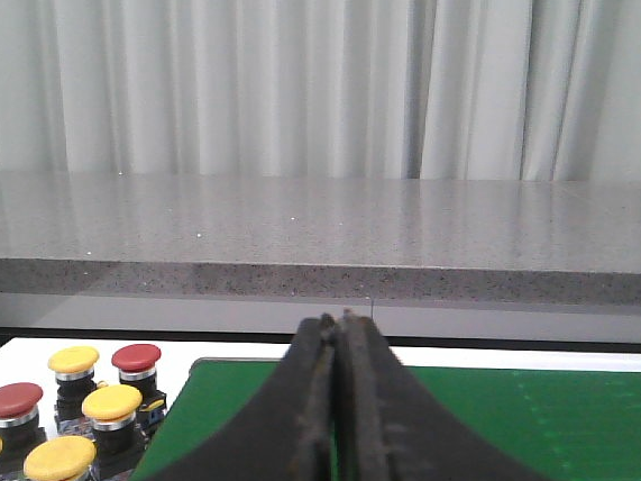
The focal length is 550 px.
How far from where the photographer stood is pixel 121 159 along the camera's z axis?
1.273 m

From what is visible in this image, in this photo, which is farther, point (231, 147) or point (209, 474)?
point (231, 147)

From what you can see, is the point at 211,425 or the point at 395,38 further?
the point at 395,38

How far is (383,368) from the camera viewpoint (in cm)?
9.5

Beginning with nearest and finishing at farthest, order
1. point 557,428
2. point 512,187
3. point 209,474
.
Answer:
point 209,474 → point 557,428 → point 512,187

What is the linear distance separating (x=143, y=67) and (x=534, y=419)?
1080 mm

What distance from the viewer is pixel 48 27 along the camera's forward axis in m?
1.183

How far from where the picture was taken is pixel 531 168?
1191 mm

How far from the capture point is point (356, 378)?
93 mm

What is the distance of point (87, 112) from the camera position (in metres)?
1.220

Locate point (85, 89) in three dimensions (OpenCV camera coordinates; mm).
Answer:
(-509, -328, 1211)

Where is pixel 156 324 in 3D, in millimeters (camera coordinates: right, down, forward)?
(-190, 97, 650)

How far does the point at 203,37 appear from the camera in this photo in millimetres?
1155

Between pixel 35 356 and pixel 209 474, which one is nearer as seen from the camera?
pixel 209 474

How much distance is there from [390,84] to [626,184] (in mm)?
544

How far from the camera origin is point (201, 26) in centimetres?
114.7

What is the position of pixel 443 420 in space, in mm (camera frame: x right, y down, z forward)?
(17, 25, 78)

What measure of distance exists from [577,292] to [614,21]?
2.721 ft

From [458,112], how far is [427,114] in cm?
7.3

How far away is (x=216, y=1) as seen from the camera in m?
1.150

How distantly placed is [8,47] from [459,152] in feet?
3.261

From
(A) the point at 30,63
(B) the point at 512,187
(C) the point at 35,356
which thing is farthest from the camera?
(A) the point at 30,63

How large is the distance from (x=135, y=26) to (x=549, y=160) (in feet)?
3.030
